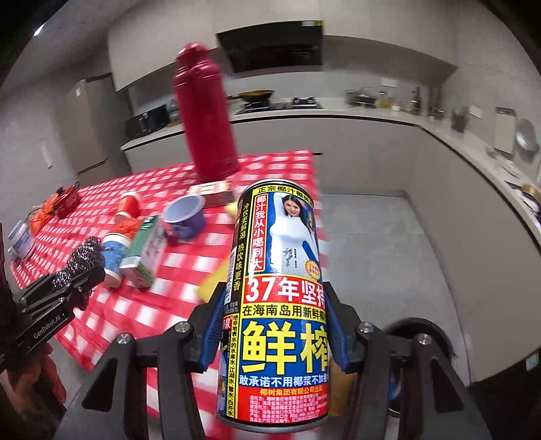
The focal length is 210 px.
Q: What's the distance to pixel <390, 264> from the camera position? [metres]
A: ~1.277 m
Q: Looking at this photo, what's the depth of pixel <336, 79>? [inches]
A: ~61.9 in
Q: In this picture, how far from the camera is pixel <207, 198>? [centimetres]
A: ~42.5 cm
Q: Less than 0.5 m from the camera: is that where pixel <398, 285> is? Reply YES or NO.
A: NO
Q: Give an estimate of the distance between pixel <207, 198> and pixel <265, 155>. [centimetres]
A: ~27.8 cm
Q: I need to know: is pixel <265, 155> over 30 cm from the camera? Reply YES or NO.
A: YES
